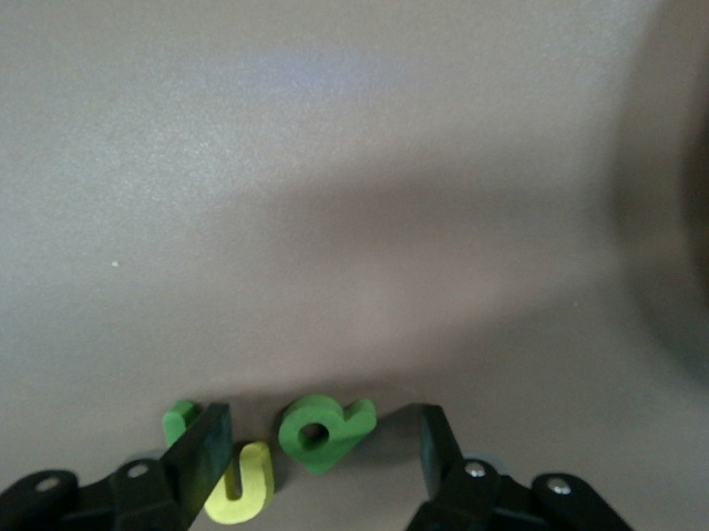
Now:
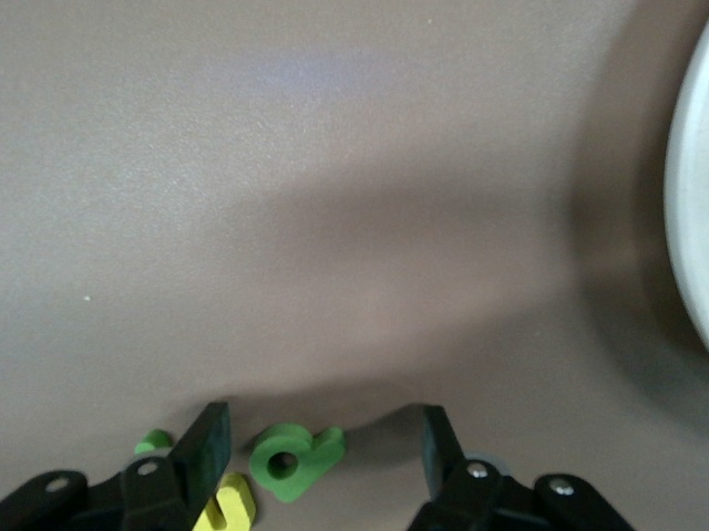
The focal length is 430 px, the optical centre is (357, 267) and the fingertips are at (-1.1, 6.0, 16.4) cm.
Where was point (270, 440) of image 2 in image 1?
[301, 411]
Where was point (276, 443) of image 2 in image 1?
[306, 413]
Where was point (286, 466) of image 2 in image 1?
[316, 438]
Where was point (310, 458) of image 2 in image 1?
[340, 430]
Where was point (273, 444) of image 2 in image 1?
[303, 414]
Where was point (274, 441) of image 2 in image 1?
[304, 412]
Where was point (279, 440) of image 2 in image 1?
[310, 411]
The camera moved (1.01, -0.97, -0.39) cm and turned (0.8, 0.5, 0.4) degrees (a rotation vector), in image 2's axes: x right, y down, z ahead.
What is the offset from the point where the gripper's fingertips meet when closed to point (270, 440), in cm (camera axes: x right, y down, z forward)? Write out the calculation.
Match in image 1: (301, 411)
Lens distortion: small
Without the rotation = (301, 411) rotated by (-0.8, -0.5, -0.4) degrees = (298, 418)
Disparity in x = 298 - 270 = 28 px
Pixels from centre = 298 - 357 = -59 px
Depth = (focal length * move right - pixels from centre * move ahead) / disparity = (430 * 1.01 - (-59) * (-0.39)) / 28 = (434.3 - 23.01) / 28 = 411.29 / 28 = 14.7 cm
Right of the camera = (x - centre x) * depth / focal length = (270 - 357) * 14.7 / 430 = -3.0 cm
Down from the camera = (y - centre y) * depth / focal length = (440 - 267) * 14.7 / 430 = 5.9 cm
Offset = (right, down, depth) - fingertips = (-3.0, 5.9, 14.7) - (-1.1, 6.0, 16.4) = (-1.9, -0.1, -1.7) cm
Between the fingers? yes
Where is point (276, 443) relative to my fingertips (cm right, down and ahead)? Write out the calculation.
Match in image 1: (306, 413)
Lens distortion: small
Without the rotation = (306, 413) rotated by (-0.8, -0.5, -0.4) degrees = (303, 420)
Disparity in x = 303 - 276 = 27 px
Pixels from centre = 303 - 357 = -54 px
Depth = (focal length * move right - pixels from centre * move ahead) / disparity = (430 * 1.01 - (-54) * (-0.39)) / 27 = (434.3 - 21.06) / 27 = 413.24 / 27 = 15.3 cm
Right of the camera = (x - centre x) * depth / focal length = (276 - 357) * 15.3 / 430 = -2.9 cm
Down from the camera = (y - centre y) * depth / focal length = (443 - 267) * 15.3 / 430 = 6.3 cm
Offset = (right, down, depth) - fingertips = (-2.9, 6.3, 15.3) - (-1.1, 6.0, 16.4) = (-1.8, 0.3, -1.1) cm
Between the fingers? yes
